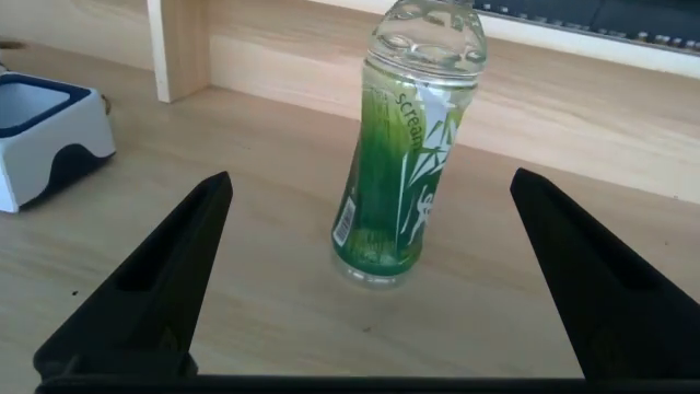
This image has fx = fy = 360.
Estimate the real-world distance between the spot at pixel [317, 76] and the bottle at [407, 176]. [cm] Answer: About 34.8 cm.
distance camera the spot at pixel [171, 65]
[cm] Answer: About 47.4 cm.
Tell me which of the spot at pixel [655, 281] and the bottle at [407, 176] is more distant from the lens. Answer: The bottle at [407, 176].
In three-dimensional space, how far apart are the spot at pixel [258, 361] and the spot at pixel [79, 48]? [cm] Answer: About 65.2 cm.
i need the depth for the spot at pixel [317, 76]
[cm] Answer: About 51.2 cm.
